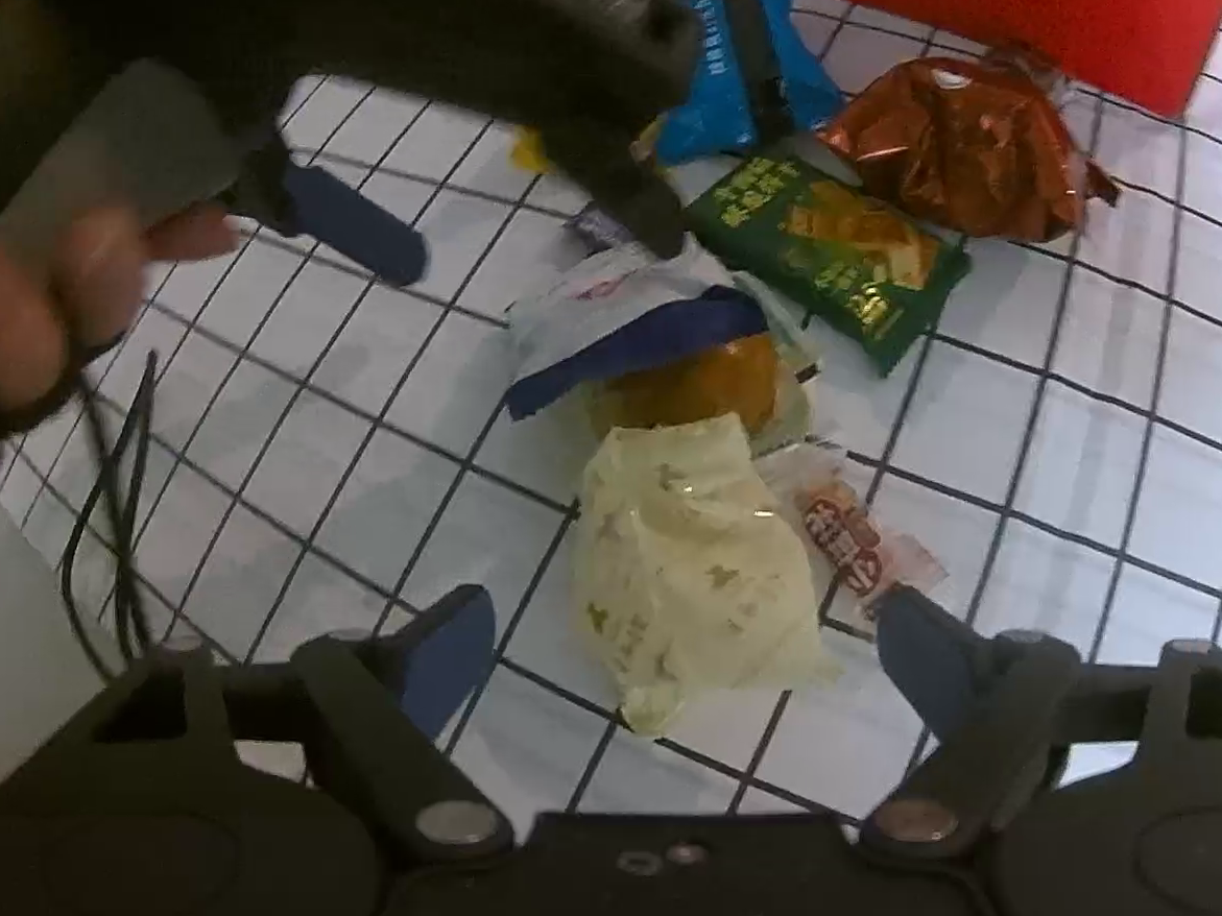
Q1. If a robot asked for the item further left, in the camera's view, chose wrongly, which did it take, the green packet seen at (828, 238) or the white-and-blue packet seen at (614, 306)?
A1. the green packet

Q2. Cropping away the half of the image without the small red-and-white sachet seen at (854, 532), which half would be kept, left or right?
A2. right

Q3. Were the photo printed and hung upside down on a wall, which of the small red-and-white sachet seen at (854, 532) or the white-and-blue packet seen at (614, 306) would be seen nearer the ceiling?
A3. the small red-and-white sachet

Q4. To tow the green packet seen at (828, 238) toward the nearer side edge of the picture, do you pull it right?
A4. yes

